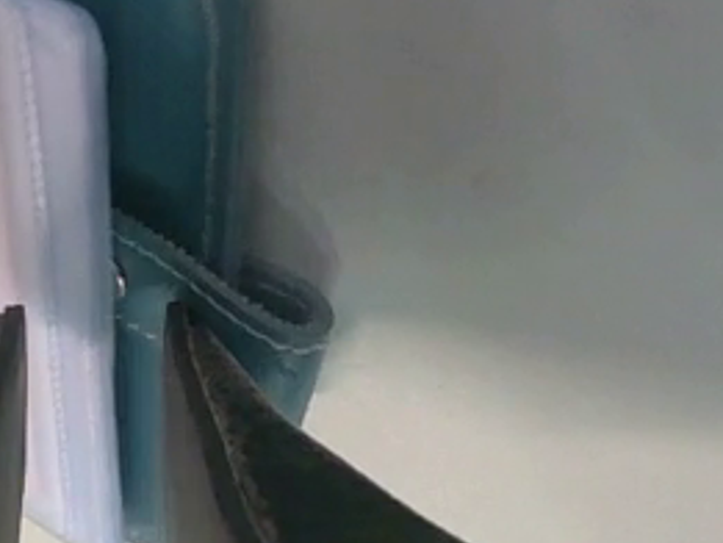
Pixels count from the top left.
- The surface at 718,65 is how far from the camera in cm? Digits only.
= 11.2
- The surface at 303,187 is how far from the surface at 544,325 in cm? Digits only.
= 3.0
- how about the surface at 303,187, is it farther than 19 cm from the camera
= No
